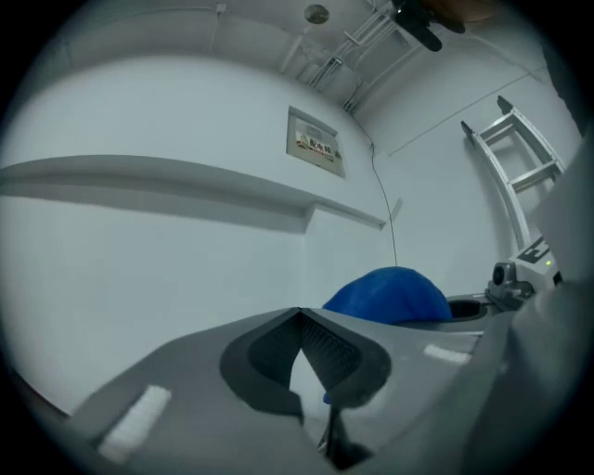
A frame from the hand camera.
Q1. From the camera, how far is the spot at pixel (393, 160)? Give it in mm.
A1. 1016 millimetres

Q2. Which has the lower depth value, the spot at pixel (269, 146) or the spot at pixel (365, 255)?
A2. The spot at pixel (269, 146)

Q3. In terms of distance from the camera, by what margin does the spot at pixel (363, 251) exceed the spot at pixel (168, 222)? Give it in mm.
A3. 376 millimetres

